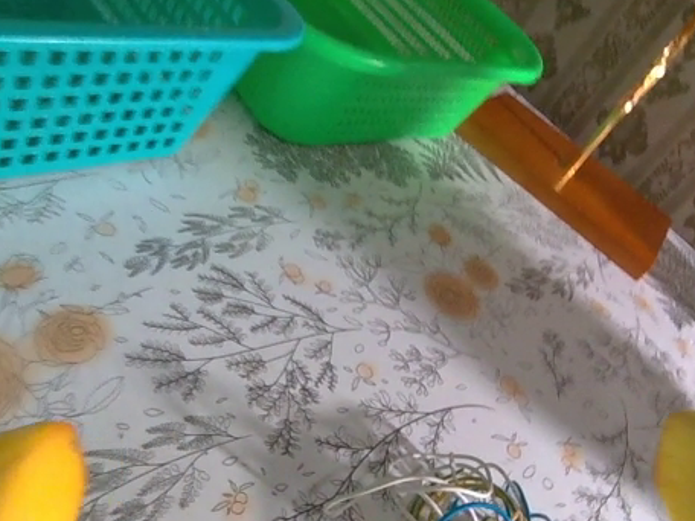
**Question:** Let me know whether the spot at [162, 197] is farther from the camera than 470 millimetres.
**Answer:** No.

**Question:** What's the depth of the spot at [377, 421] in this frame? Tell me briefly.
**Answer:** 289 millimetres.

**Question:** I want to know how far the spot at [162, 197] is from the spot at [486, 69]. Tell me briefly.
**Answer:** Straight line: 231 millimetres.

